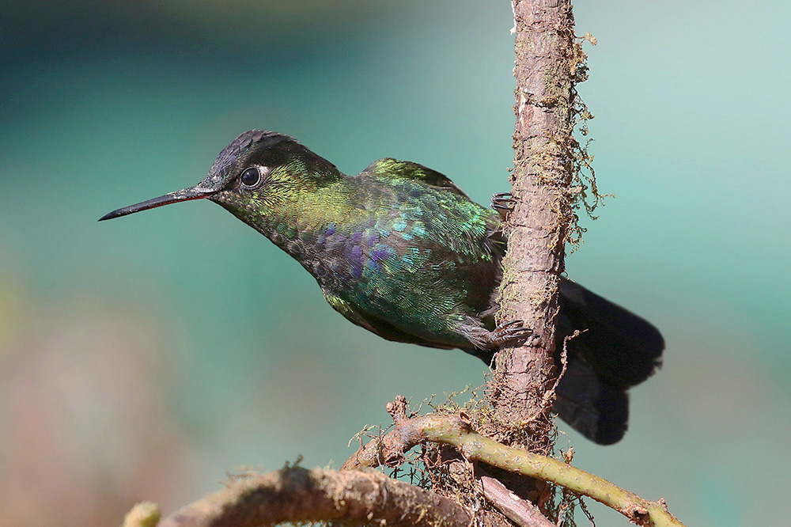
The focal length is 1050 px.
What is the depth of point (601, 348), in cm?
21.0
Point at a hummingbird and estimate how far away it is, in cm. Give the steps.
Position in the image: (420, 264)
Endpoints: (218, 157), (641, 379)
Size in pixels = sqrt((641 - 218)**2 + (379 - 157)**2) = 478 px
Physical size ~ 8.8 cm
Depth = focal length * physical size / size in pixels = 1050 * 8.8 / 478 = 19.3 cm
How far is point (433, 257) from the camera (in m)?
0.19
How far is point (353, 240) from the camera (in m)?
0.19
